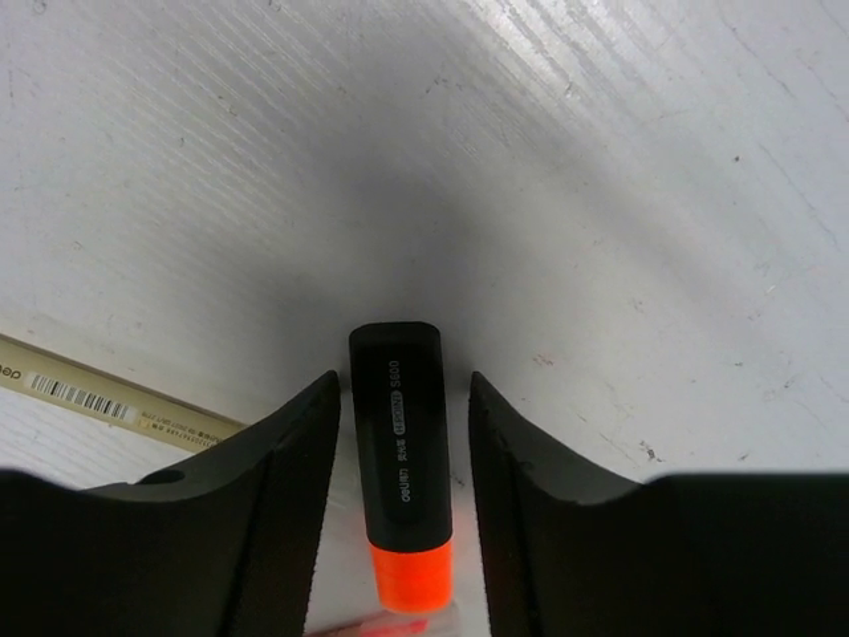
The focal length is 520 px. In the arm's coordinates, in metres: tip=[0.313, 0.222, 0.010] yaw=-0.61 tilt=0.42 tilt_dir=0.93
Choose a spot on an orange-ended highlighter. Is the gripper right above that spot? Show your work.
Orange-ended highlighter: pixel (395, 357)
Spot straight below the gripper: (402, 384)
Offset right in the picture ~ 0.000 m
Offset up in the picture ~ 0.014 m
Picture right, in the arm's axes = (cos(yaw), sin(yaw)) = (cos(-0.61), sin(-0.61)) = (0.820, -0.573)
Picture up, in the arm's axes = (-sin(yaw), cos(yaw)) = (0.573, 0.820)
Move = offset right * picture right + offset up * picture up = 0.000 * (0.820, -0.573) + 0.014 * (0.573, 0.820) = (0.008, 0.011) m
Target = tip + move = (0.313, 0.222) + (0.008, 0.011) = (0.321, 0.233) m
Distance to move = sqrt(0.008**2 + 0.011**2) = 0.014 m
Lined up (within 0.02 m)? 0.014 < 0.02, so yes
